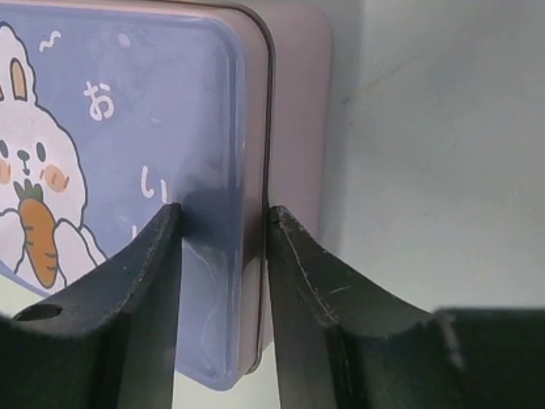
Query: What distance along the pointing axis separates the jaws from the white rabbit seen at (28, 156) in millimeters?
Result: 36 mm
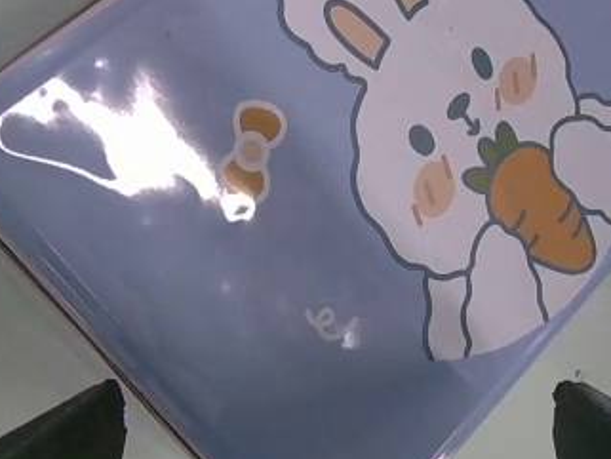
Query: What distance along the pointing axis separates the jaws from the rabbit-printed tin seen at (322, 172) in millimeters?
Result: 31 mm
